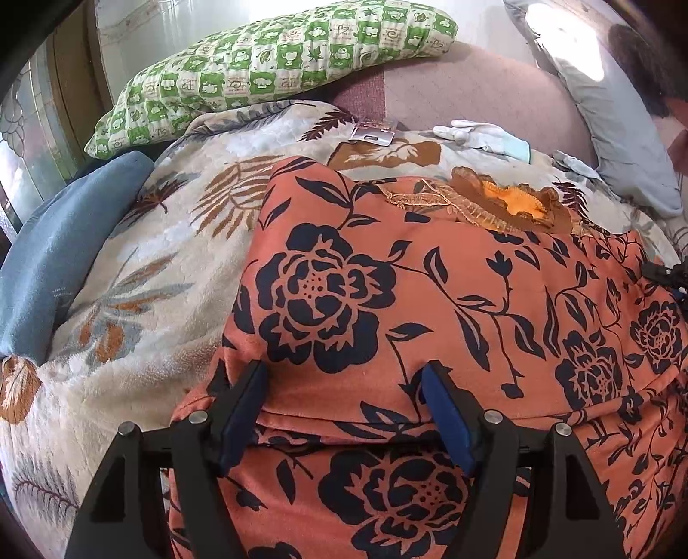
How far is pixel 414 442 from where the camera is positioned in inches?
3.79

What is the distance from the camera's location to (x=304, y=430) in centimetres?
9.9

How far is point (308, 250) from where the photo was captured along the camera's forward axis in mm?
138

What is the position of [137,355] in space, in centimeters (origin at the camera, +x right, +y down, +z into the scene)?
(-12.4, 3.6, 12.1)

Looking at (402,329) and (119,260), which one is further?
(119,260)

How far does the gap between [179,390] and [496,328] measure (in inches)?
7.12

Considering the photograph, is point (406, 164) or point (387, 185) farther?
point (406, 164)

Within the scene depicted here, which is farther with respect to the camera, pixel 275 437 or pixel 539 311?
pixel 539 311

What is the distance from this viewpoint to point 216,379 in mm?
111

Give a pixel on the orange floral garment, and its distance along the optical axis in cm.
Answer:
(430, 293), 14.4 cm

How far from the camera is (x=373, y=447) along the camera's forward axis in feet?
0.319

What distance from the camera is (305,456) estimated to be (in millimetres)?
96

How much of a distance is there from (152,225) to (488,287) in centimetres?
31.7

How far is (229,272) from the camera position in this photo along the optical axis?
0.578 ft

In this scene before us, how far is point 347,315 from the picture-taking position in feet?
0.417

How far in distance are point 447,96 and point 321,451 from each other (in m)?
0.506

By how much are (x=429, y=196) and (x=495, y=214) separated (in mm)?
64

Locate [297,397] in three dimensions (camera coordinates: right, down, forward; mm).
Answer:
(-20, 44, 107)

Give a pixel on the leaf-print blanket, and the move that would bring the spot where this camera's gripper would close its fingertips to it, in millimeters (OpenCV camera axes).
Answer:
[164, 275], offset (-145, -51, 49)
